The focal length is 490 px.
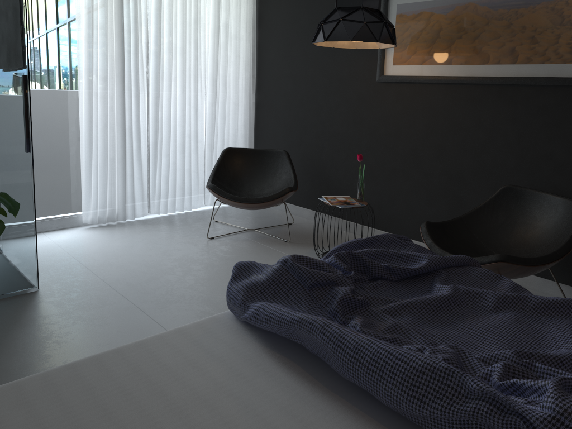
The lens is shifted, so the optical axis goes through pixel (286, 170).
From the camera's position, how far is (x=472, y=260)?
1961 mm

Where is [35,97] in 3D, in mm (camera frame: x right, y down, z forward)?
(-2006, -584, 3951)

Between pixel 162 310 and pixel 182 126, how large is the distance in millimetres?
2313

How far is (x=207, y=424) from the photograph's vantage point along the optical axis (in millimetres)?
1206

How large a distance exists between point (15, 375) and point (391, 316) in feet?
5.33

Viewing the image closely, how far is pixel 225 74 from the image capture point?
4.93m

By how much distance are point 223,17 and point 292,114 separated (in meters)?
1.19

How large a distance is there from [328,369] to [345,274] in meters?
0.42

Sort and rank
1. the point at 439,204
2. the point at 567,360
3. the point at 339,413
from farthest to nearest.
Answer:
the point at 439,204 → the point at 567,360 → the point at 339,413

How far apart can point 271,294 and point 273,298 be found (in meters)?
0.02

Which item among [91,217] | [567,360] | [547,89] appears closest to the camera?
[567,360]

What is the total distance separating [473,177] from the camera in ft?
11.5

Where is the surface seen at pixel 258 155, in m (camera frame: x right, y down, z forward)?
(-0.26, -0.14, 4.61)

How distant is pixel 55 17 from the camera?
3957 millimetres

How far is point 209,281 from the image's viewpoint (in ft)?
10.5

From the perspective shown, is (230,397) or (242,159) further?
(242,159)

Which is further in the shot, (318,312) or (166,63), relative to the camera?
(166,63)

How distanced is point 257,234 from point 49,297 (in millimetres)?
1800

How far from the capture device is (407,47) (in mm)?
3815

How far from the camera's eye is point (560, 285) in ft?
10.2

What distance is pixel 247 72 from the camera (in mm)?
5115

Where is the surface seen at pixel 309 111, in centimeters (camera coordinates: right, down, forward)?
(22, -56, 468)

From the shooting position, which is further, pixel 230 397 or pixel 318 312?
pixel 318 312
